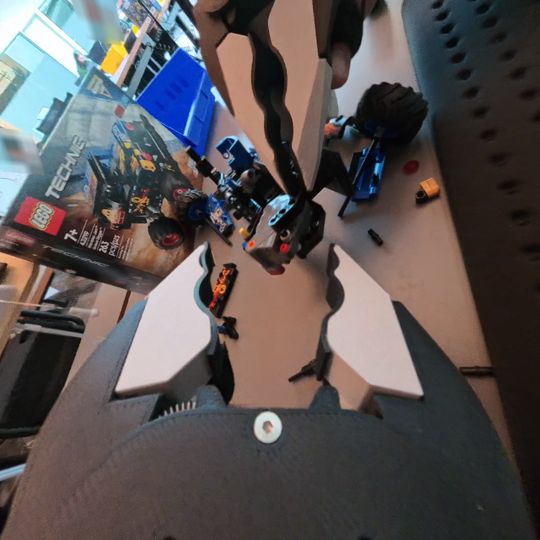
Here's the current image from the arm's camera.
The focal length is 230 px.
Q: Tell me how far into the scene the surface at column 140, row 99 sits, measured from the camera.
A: 21.4 inches
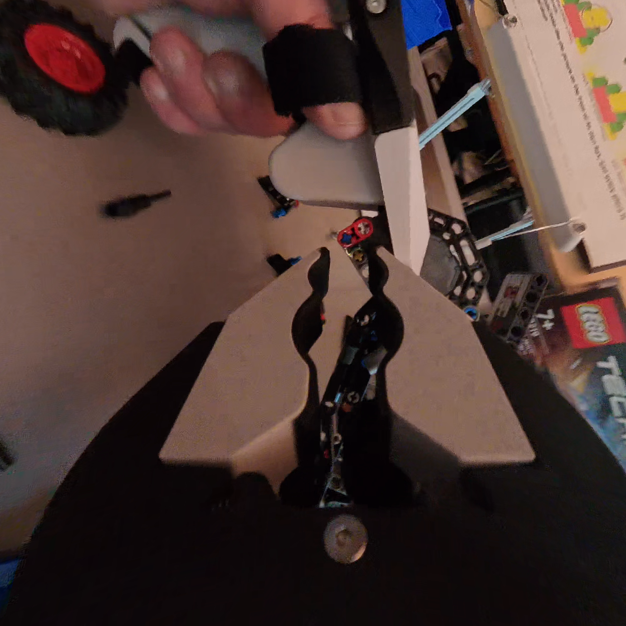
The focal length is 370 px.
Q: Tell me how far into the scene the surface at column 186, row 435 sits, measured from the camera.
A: 2.8 inches
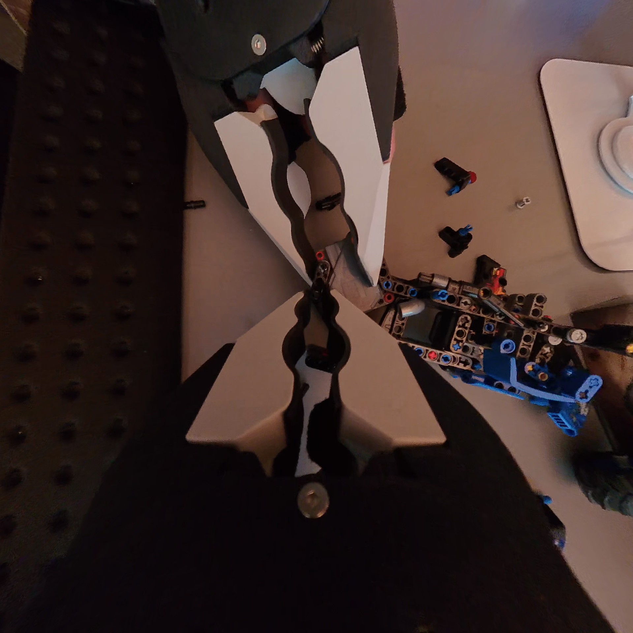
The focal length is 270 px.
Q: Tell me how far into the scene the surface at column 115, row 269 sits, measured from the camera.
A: 6.3 inches
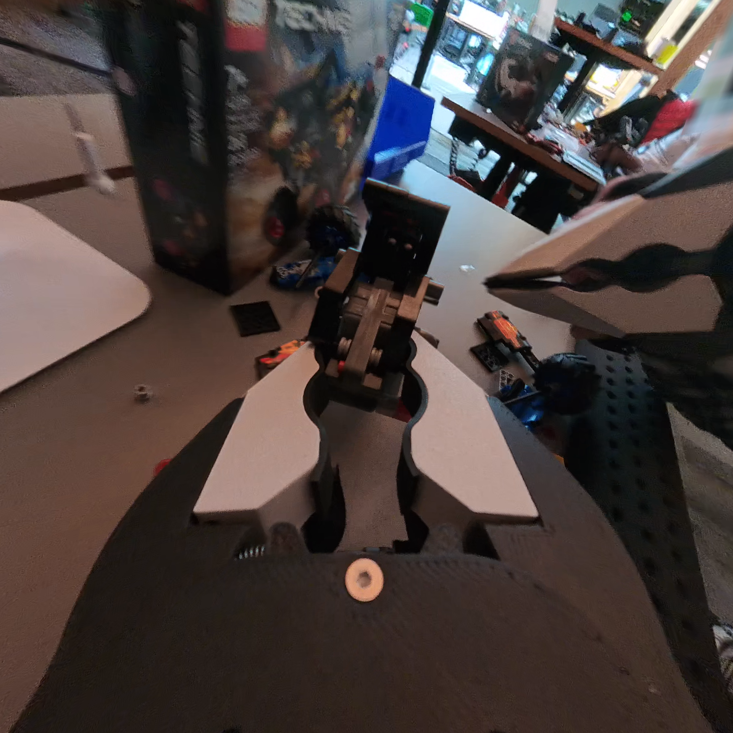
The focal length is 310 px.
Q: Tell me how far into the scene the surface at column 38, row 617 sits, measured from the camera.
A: 5.0 inches
